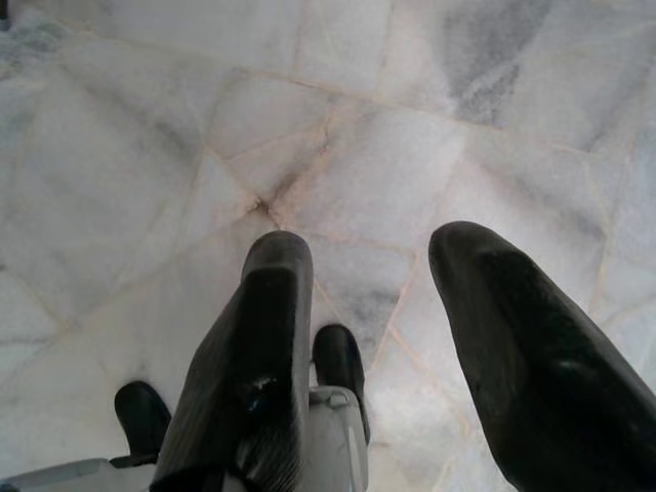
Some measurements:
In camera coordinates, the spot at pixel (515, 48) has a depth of 68.4 centimeters.
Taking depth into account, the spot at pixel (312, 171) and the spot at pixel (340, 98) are 13.2 centimeters apart.
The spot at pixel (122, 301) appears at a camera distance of 66.5 centimeters.
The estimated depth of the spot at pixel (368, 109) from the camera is 68.1 centimeters.
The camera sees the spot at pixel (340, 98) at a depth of 68.5 centimeters.
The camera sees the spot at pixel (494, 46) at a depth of 68.5 centimeters.
